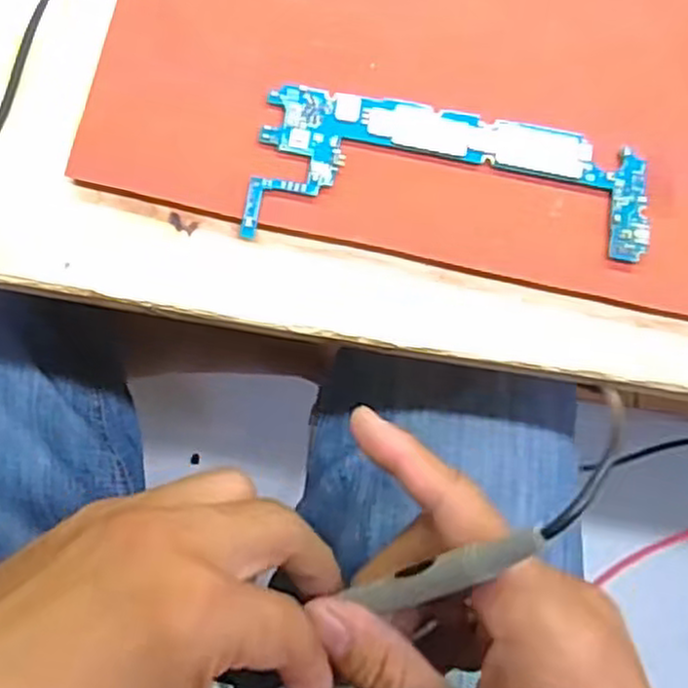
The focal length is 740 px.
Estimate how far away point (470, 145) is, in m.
0.268
